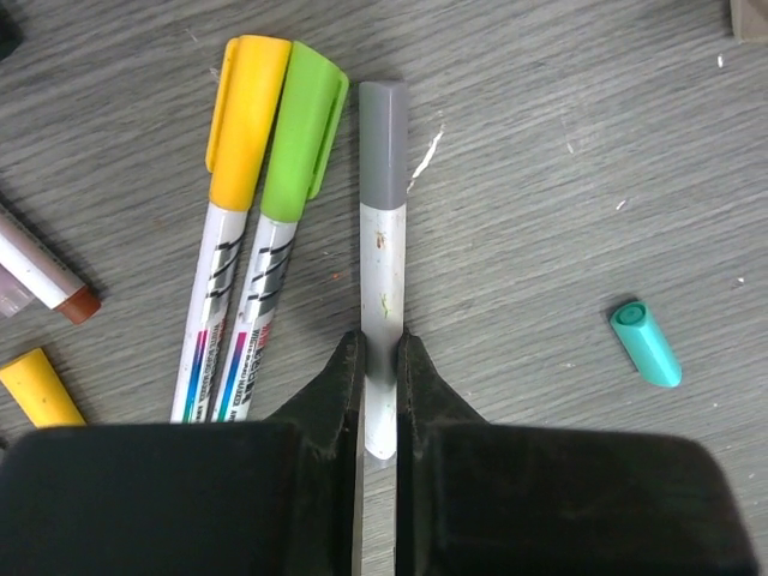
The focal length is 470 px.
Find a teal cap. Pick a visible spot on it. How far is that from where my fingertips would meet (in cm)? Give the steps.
Where the fingertips would meet: pixel (377, 343), depth ≈ 14.9 cm
Teal cap: pixel (633, 323), depth ≈ 14.6 cm
Ahead = object depth - fingertip depth = 14.6 - 14.9 = -0.3 cm
Right of the fingertips ≈ 8.0 cm
Down from the fingertips ≈ -0.6 cm
Distance = √(ahead² + right² + down²) = √((-0.3)² + 8.0² + (-0.6)²) = 8.0 cm
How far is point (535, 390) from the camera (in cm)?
16.6
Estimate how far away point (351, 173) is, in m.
0.127
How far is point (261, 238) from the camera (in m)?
0.124
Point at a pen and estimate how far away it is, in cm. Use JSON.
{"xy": [255, 59], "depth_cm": 10.3}
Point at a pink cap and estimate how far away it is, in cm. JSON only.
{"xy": [15, 297], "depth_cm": 12.6}
